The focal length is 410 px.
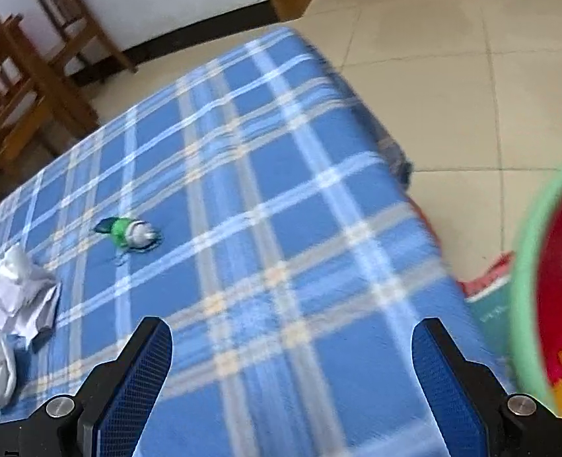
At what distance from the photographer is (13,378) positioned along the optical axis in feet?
0.778

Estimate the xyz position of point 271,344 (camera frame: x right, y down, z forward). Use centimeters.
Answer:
(-0.5, 5.5, 18.8)

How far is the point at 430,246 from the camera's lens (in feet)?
0.598

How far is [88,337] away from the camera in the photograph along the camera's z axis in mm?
244

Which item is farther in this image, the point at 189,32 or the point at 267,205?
the point at 189,32

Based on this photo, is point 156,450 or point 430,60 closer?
point 156,450

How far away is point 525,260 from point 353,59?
50.15 inches

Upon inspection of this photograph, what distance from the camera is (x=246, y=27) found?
181.0cm

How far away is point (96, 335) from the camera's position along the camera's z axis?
0.242 metres

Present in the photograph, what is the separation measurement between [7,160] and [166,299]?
4.468 ft

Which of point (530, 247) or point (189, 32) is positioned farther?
point (189, 32)

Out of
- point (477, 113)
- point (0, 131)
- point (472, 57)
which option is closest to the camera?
point (477, 113)

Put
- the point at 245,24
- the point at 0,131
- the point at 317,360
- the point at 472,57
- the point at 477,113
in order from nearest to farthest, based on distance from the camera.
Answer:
the point at 317,360
the point at 477,113
the point at 472,57
the point at 0,131
the point at 245,24

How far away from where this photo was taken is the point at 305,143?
26.4cm

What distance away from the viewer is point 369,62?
4.123ft

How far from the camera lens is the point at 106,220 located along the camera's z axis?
274 mm

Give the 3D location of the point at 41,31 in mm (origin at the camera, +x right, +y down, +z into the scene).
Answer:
(-1552, -1246, 2075)

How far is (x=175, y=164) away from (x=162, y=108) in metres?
0.111

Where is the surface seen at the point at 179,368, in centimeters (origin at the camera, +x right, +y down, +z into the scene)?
(-5.4, 7.3, 20.2)

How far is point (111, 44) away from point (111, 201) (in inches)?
82.34

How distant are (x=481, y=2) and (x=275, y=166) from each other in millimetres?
1465

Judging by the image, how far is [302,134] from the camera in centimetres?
27.1

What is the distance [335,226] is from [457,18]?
1.394 m
